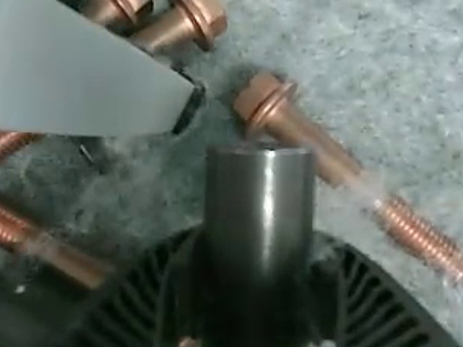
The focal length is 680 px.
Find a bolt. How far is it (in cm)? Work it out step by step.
Pixel: (267, 108)
Opposite edges: (247, 86), (431, 266)
Size in the image = sqrt((431 - 247)**2 + (266 - 86)**2) = 257 px
Actual size ~ 6.3 cm
Distance = focal length * actual size / size in the image = 680 * 6.3 / 257 = 16.7 cm
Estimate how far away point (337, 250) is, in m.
0.120
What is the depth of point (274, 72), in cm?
18.8
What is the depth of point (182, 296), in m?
0.111
